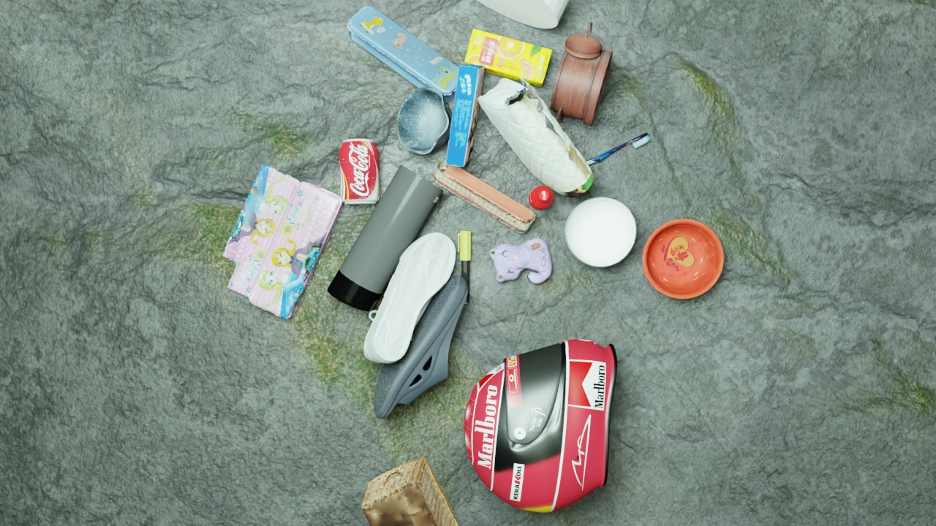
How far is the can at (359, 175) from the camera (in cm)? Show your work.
Edges: (358, 138), (360, 204)
Actual span across the view ≈ 11.0 cm
Span in the image = sqrt((360 - 358)^2 + (204 - 138)^2) = 66 px
Focal length ≈ 670 px
Distance from the camera = focal length * actual span / span in the image = 670 * 11.0 / 66 = 111.7 cm
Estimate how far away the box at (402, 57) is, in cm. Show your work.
Edges: (350, 18), (454, 90)
Actual span across the view ≈ 20.9 cm
Span in the image = sqrt((454 - 350)^2 + (90 - 18)^2) = 126 px
Distance from the camera = focal length * actual span / span in the image = 670 * 20.9 / 126 = 111.1 cm
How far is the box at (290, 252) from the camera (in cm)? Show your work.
Edges: (305, 181), (252, 303)
Actual span across the view ≈ 22.7 cm
Span in the image = sqrt((305 - 252)^2 + (303 - 181)^2) = 133 px
Distance from the camera = focal length * actual span / span in the image = 670 * 22.7 / 133 = 114.4 cm
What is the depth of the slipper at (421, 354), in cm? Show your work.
Edges: (467, 287), (376, 415)
Actual span across the view ≈ 26.2 cm
Span in the image = sqrt((467 - 376)^2 + (415 - 287)^2) = 157 px
Distance from the camera = focal length * actual span / span in the image = 670 * 26.2 / 157 = 111.8 cm
